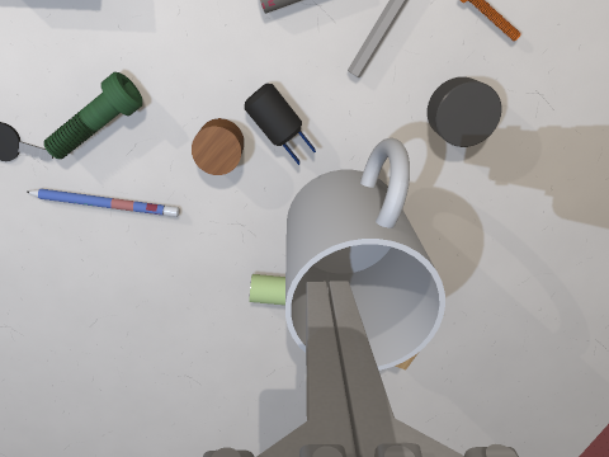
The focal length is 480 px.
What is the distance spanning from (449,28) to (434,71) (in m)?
0.025

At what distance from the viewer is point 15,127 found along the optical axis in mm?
312

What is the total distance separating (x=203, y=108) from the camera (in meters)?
0.311

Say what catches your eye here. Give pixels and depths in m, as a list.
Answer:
- mug (371, 271): 0.352 m
- bolt (95, 114): 0.291 m
- plug (275, 117): 0.294 m
- cylinder (217, 146): 0.298 m

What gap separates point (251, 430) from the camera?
430 millimetres

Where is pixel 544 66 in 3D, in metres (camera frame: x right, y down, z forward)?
(0.147, -0.099, 0.308)

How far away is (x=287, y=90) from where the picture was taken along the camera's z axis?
308mm

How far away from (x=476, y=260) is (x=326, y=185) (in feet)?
0.444

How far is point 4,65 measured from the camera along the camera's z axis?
29.6cm

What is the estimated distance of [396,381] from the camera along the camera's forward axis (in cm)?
41.0

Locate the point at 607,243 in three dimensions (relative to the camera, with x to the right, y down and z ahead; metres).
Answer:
(0.219, 0.011, 0.360)

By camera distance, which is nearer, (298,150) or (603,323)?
(298,150)

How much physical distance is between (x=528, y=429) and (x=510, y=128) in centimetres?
27.8

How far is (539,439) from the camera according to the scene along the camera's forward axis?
1.450 ft

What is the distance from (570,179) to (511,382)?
18.0cm

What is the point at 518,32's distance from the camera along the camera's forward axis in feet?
0.962
